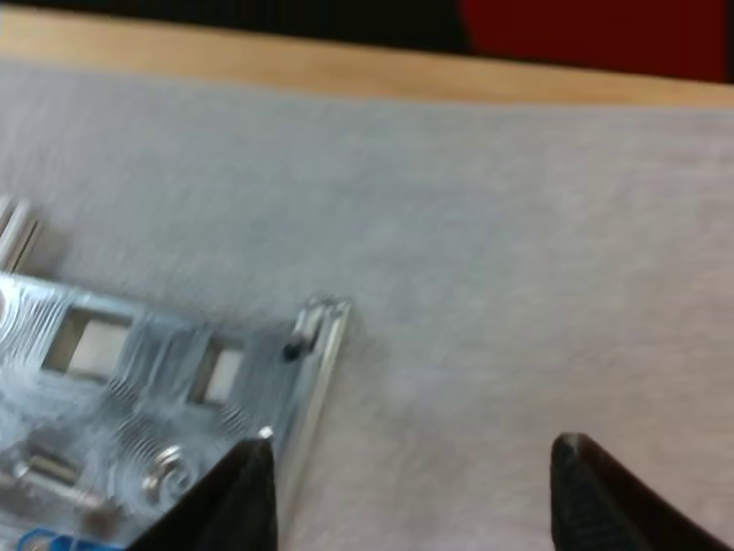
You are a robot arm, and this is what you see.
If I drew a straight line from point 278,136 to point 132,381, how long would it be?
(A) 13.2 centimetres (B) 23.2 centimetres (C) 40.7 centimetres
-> B
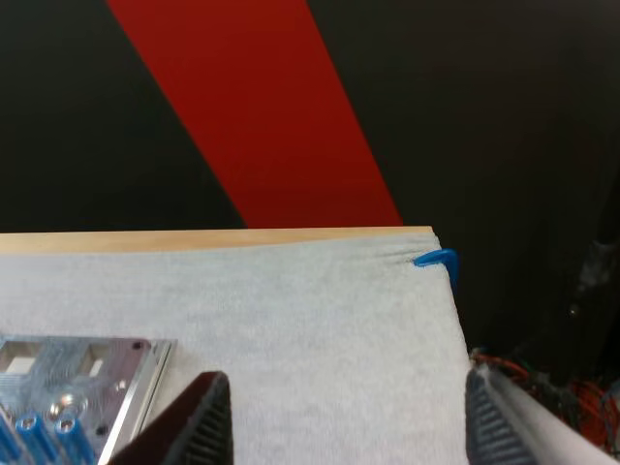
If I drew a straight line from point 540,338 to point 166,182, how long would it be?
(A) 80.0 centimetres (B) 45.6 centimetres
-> A
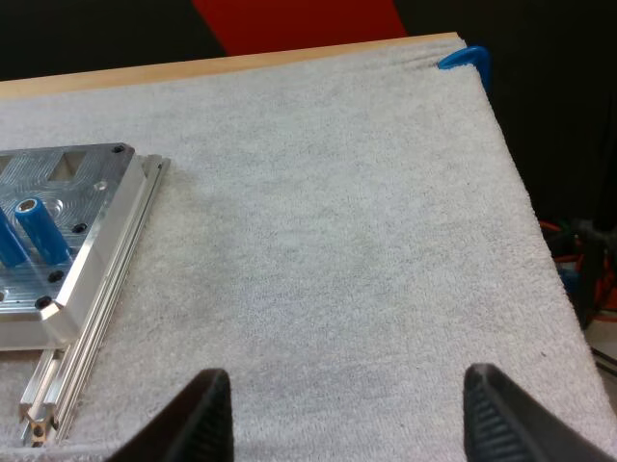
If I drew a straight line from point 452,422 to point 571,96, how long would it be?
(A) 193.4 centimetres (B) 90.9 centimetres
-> B
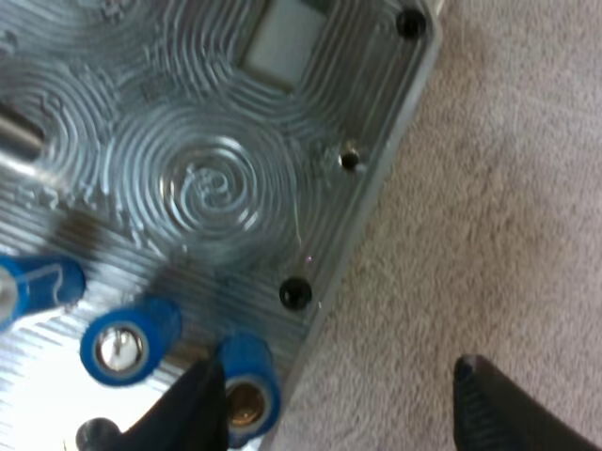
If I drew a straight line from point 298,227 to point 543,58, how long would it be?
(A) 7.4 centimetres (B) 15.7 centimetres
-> B
